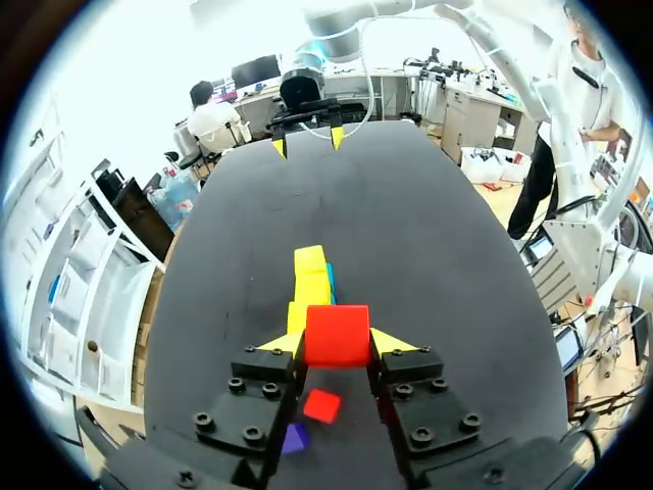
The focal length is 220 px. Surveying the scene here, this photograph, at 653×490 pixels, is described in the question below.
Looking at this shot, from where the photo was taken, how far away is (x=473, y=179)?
156.8 cm

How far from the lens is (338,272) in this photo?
1.013 ft

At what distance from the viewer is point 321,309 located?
101 mm

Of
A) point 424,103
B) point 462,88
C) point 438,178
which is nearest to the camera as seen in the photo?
point 438,178

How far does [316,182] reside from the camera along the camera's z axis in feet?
1.476

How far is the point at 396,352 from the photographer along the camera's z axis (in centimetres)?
7.9

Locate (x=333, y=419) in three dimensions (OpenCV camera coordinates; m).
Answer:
(-0.003, 0.173, 0.170)

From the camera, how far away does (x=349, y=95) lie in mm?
2135

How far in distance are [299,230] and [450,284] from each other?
0.850 feet

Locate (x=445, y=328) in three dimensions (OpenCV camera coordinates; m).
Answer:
(0.140, 0.101, 0.238)

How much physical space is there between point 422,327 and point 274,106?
288.7cm

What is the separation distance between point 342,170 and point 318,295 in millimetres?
354

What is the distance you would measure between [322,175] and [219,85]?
2.524m

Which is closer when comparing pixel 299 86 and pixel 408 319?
pixel 408 319

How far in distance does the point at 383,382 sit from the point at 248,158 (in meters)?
0.676

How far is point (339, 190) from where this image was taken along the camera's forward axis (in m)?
0.423

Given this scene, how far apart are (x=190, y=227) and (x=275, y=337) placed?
355 mm

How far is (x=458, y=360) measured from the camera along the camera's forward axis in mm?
208

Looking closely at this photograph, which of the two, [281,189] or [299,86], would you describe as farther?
[281,189]

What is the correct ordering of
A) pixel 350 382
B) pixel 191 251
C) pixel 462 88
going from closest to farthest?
1. pixel 350 382
2. pixel 191 251
3. pixel 462 88

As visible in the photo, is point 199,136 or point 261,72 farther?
point 261,72

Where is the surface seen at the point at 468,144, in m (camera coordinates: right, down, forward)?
(1.224, -0.974, 1.538)

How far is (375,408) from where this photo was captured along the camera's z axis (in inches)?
7.51
